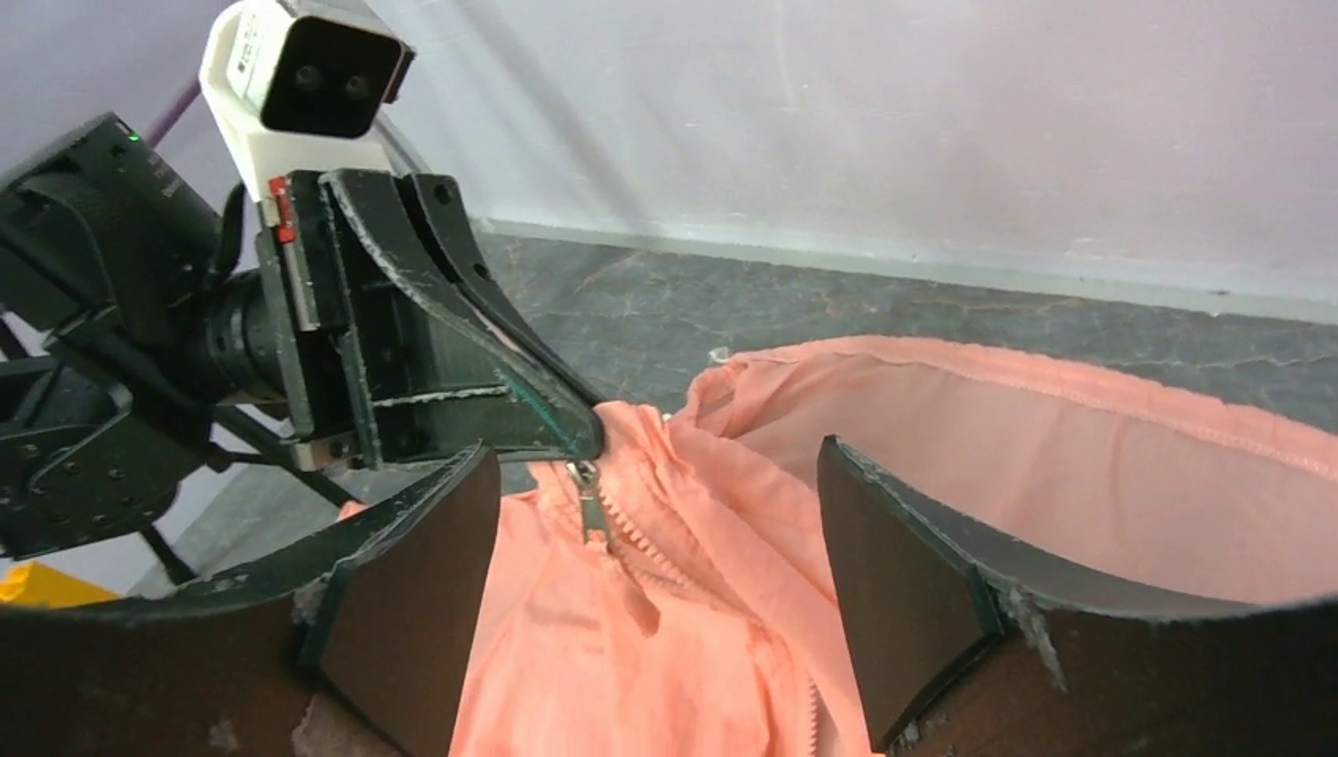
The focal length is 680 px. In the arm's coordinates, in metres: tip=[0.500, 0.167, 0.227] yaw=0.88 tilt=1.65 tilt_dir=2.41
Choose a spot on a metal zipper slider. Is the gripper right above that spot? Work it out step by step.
Metal zipper slider: pixel (589, 507)
Spot straight below the gripper: (776, 613)
Error right in the image ≈ -0.049 m
Error up in the image ≈ 0.033 m
Image right, in the arm's axes = (cos(yaw), sin(yaw)) = (cos(0.88), sin(0.88)) = (0.637, 0.771)
Image up, in the arm's axes = (-sin(yaw), cos(yaw)) = (-0.771, 0.637)
Move = error right * image right + error up * image up = -0.049 * (0.637, 0.771) + 0.033 * (-0.771, 0.637) = (-0.057, -0.017) m
Target = tip + move = (0.500, 0.167) + (-0.057, -0.017) = (0.443, 0.150) m
Length of the move = sqrt((-0.057)^2 + (-0.017)^2) = 0.059 m
Lined up (within 0.02 m)? 0.059 >= 0.02, so no
